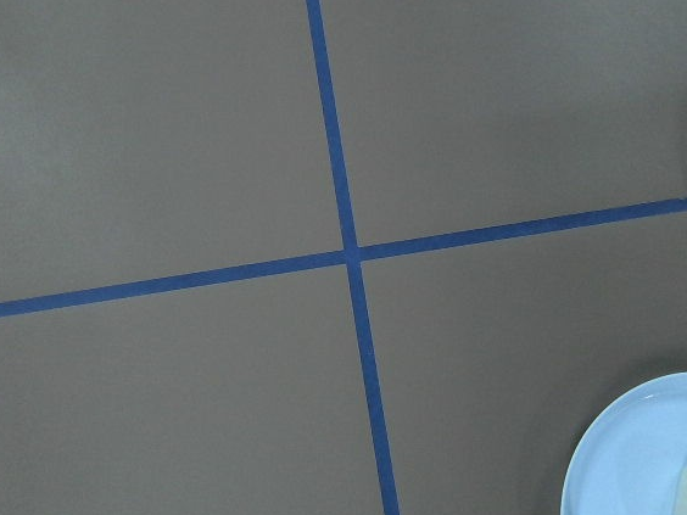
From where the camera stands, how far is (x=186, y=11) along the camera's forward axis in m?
0.426

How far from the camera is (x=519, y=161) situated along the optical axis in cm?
40.6

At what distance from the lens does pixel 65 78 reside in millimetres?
421

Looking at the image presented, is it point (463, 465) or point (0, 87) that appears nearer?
point (463, 465)

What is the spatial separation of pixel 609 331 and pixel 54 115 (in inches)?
16.85

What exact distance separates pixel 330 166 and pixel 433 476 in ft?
0.737

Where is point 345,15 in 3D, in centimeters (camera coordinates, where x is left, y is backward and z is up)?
(-0.1, -42.4, 18.3)

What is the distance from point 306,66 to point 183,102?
95mm

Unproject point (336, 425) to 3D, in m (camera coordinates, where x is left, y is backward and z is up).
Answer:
(0.005, -0.384, -0.114)

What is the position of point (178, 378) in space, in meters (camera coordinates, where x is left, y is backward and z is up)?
(0.114, -0.390, -0.083)

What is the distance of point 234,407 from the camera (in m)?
0.386

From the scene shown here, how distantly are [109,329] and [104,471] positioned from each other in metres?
0.096

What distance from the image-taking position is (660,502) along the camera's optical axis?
0.369 m

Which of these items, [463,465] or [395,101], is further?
[395,101]

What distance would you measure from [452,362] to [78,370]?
0.259 m

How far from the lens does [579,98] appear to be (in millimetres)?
411

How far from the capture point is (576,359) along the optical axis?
15.22 inches

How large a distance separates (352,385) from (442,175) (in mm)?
161

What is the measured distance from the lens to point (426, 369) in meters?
0.388

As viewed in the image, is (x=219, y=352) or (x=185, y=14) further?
(x=185, y=14)

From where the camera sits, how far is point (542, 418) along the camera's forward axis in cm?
38.2
